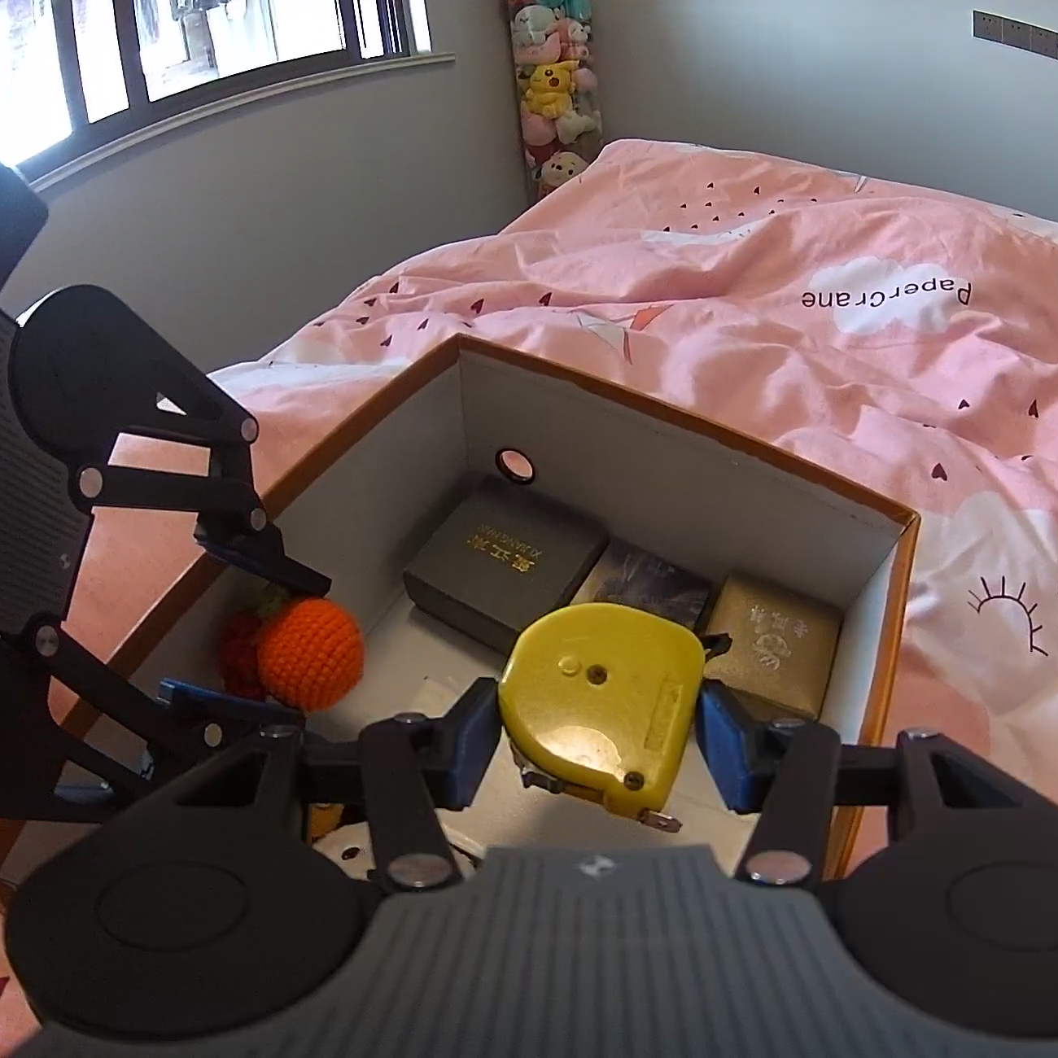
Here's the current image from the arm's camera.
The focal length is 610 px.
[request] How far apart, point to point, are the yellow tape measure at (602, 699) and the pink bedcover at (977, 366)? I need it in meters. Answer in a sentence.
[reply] The distance is about 0.465 m.
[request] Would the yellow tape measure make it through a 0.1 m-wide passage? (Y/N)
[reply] Y
